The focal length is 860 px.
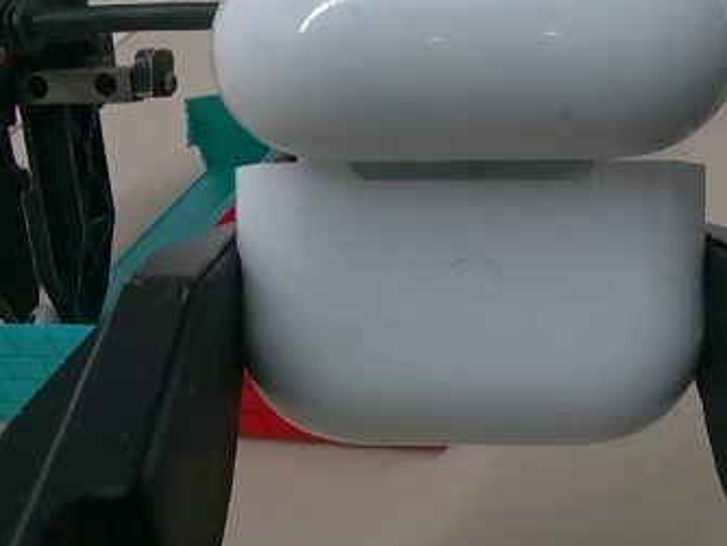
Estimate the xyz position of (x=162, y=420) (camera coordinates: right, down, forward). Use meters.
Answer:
(-0.015, 0.011, 0.066)

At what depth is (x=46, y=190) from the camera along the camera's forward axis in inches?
9.13

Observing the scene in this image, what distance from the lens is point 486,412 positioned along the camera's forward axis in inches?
3.38

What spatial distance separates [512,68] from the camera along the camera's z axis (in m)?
0.071

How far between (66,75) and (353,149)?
0.151 m

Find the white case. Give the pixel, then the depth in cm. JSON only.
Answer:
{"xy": [471, 207], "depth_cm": 8.5}

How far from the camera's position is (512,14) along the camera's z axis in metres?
0.071

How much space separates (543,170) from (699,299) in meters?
0.021

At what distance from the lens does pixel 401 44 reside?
7.2 cm

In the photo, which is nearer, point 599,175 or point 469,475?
point 599,175

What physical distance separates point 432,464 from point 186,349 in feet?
0.392

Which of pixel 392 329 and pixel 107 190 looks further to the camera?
pixel 107 190

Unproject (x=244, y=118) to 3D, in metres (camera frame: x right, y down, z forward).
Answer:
(-0.011, -0.014, 0.077)

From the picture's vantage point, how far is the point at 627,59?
0.070 metres

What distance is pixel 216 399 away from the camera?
0.083m

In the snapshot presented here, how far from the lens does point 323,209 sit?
0.283ft

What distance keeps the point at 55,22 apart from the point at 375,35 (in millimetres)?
121

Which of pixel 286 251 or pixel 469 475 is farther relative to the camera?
pixel 469 475
